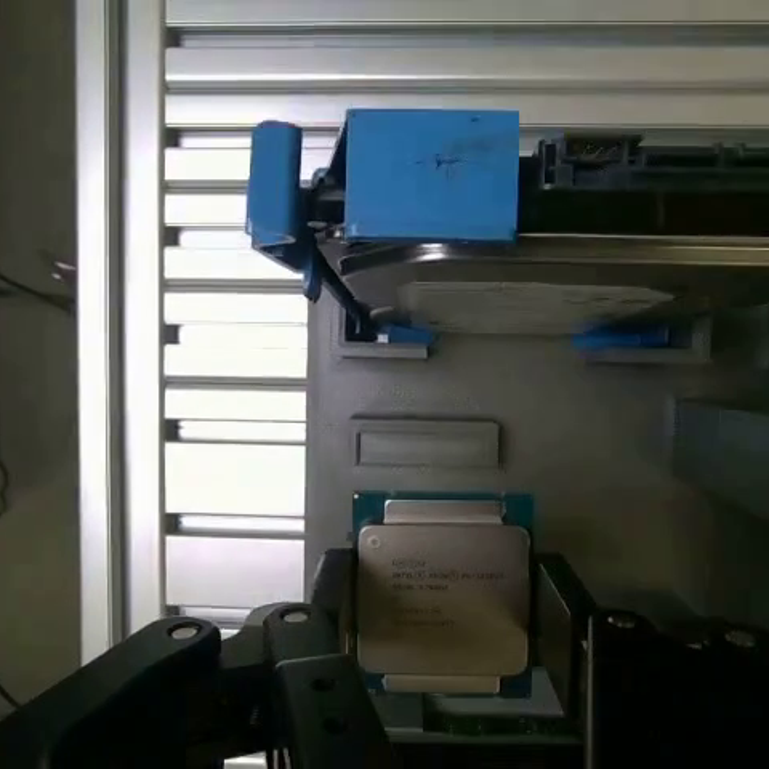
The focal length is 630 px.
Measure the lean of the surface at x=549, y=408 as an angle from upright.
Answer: About 90 degrees.
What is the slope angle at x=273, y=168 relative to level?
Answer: About 12 degrees.
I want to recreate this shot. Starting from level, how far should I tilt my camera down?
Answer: About 86 degrees.
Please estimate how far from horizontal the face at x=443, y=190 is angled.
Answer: About 2 degrees.
